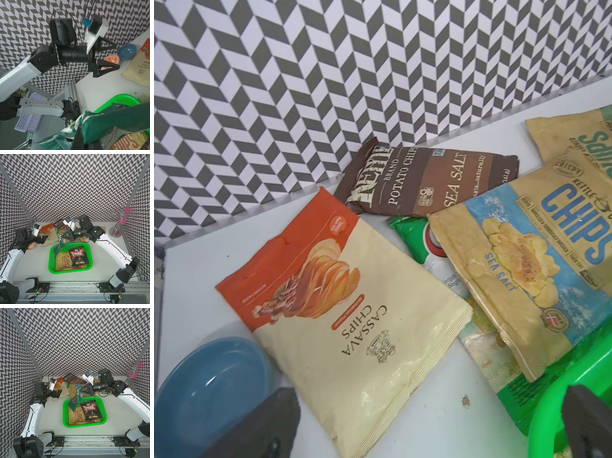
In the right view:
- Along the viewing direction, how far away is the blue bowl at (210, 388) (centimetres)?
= 32.2
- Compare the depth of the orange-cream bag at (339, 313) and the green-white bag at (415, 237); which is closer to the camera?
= orange-cream bag
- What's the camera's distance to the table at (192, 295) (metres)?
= 0.403
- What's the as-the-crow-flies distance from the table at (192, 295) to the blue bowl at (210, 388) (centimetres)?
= 14.4
